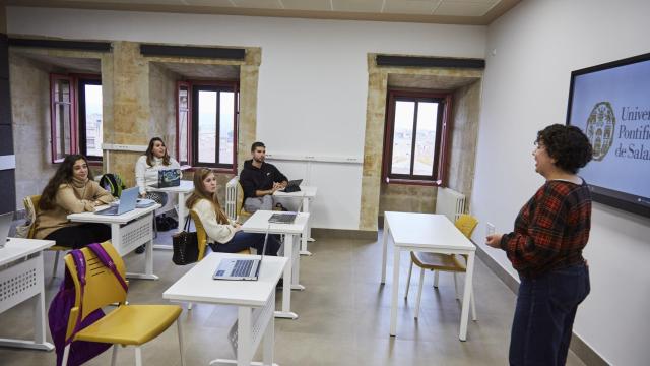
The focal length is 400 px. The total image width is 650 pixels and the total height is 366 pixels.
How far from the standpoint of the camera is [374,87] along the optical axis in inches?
227

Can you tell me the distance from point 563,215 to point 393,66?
169 inches

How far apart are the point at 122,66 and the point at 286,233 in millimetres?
4228

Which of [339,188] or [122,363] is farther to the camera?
[339,188]

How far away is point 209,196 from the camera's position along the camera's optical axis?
330 cm

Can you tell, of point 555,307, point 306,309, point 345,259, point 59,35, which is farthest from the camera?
point 59,35

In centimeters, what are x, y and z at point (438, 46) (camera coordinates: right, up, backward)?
(160, 193, -567)

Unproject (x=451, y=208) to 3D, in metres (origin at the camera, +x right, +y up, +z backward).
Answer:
(1.90, -0.39, -6.03)

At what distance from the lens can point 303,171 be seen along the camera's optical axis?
5.96 m

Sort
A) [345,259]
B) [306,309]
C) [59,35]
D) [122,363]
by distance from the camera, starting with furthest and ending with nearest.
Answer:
[59,35] → [345,259] → [306,309] → [122,363]

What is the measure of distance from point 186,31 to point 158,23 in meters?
0.41

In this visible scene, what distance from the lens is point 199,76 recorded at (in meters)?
7.07

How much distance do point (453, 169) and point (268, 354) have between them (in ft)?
16.2

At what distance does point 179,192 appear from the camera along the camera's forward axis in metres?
4.84

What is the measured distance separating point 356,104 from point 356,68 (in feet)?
1.65

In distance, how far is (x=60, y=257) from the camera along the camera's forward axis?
4.53m

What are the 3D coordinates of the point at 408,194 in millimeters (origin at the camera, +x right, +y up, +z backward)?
(1476, -206, -7055)

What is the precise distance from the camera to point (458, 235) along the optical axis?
3.37 meters

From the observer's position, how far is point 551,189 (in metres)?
1.83

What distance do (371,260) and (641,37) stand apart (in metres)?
3.41

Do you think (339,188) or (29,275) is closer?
(29,275)

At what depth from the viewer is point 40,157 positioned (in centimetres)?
664

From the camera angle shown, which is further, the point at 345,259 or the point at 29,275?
the point at 345,259
